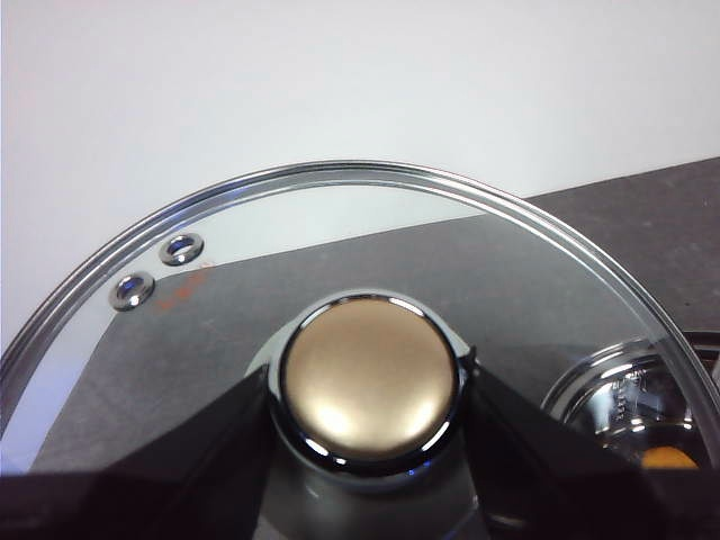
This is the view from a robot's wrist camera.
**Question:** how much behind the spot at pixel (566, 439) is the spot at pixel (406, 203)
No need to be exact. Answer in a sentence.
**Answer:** The spot at pixel (406, 203) is farther from the camera than the spot at pixel (566, 439) by 27 inches.

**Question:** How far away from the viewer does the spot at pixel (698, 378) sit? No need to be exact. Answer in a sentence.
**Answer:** The range from the camera to the spot at pixel (698, 378) is 6 inches.

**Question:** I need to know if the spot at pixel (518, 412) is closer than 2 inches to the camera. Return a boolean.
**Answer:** False

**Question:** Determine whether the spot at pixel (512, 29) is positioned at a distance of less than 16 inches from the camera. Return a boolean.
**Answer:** False

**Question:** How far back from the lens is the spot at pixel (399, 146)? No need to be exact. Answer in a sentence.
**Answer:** The photo places the spot at pixel (399, 146) at a depth of 30 inches.

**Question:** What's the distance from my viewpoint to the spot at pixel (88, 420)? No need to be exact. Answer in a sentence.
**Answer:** In camera coordinates, the spot at pixel (88, 420) has a depth of 27 inches.

